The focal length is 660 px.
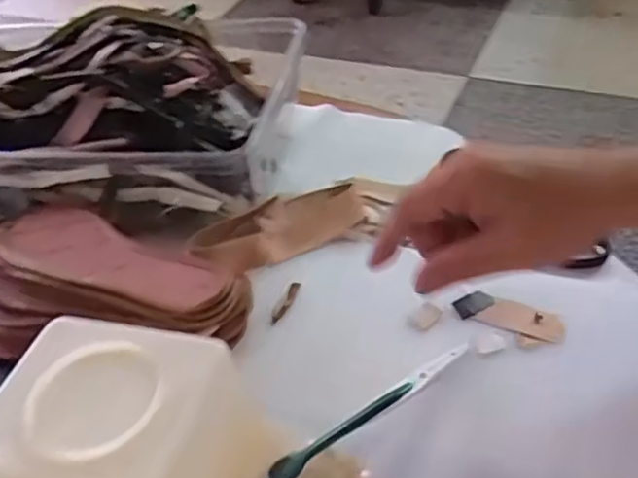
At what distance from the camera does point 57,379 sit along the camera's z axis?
1.143ft

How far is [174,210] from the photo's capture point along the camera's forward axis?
23.64 inches

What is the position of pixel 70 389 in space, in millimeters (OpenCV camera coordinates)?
(-127, 77, 343)

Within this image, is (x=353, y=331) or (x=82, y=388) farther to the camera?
(x=353, y=331)

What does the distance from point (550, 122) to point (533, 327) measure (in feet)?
4.816

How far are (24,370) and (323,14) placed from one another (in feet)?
7.881

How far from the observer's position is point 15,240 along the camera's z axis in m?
0.550

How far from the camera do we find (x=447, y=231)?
38.9cm

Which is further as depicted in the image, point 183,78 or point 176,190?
point 183,78

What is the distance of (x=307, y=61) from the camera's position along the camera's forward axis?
2127 millimetres

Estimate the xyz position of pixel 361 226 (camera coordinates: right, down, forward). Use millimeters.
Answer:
(38, -11, 583)

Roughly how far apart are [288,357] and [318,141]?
0.262 m

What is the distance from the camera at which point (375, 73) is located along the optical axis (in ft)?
7.006

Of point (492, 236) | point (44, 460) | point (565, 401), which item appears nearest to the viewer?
point (44, 460)

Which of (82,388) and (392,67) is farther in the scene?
(392,67)

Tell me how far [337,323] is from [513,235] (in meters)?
0.257

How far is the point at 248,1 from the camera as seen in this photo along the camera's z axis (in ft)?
8.092

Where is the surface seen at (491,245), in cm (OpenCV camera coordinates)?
(9.6, 0.3, 35.9)

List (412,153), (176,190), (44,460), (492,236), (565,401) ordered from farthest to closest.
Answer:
(412,153) → (176,190) → (565,401) → (492,236) → (44,460)

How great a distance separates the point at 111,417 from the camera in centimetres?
32.8

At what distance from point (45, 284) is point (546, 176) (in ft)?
1.217

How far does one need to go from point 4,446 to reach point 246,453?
4.58 inches

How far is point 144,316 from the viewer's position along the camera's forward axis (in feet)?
1.544
